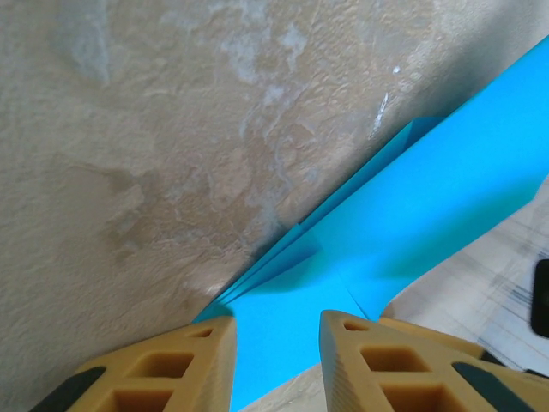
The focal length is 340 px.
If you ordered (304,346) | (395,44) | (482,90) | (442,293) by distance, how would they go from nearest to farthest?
(395,44), (482,90), (304,346), (442,293)

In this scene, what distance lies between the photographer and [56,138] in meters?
0.05

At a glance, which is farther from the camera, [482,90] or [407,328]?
[407,328]

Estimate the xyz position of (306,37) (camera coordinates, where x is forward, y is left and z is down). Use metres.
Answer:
(0.063, -0.007, -0.032)

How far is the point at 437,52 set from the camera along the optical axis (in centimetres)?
9.2

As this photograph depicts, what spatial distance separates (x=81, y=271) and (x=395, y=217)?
94 millimetres

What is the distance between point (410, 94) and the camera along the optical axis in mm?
93

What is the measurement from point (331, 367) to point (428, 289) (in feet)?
0.51

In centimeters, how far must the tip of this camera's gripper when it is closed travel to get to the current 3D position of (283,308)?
0.9

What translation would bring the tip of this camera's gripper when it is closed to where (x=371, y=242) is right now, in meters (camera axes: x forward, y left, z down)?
(0.020, -0.033, -0.021)

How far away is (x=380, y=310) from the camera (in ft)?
0.51

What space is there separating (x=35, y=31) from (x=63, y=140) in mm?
14

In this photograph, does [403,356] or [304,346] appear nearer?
[403,356]

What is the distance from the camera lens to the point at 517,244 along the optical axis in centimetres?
34.2

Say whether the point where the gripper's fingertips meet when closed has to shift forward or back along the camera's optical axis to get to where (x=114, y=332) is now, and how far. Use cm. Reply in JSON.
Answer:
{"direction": "back", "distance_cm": 2.4}

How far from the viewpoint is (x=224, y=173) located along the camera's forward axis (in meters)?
0.07

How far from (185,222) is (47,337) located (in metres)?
0.03

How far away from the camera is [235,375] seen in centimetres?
10.3

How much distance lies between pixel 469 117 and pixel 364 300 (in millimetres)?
79

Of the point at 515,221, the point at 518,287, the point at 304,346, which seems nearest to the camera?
the point at 304,346

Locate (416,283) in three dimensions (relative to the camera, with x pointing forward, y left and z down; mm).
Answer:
(185, -81, 44)

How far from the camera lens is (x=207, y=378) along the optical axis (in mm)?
62

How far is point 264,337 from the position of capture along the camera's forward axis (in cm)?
10.4

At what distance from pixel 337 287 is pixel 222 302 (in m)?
0.05

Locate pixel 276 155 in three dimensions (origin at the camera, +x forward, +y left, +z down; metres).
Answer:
(0.074, -0.001, -0.011)

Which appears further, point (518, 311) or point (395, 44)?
point (518, 311)

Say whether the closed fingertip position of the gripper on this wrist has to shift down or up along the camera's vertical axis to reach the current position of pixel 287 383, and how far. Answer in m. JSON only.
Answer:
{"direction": "down", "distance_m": 0.042}
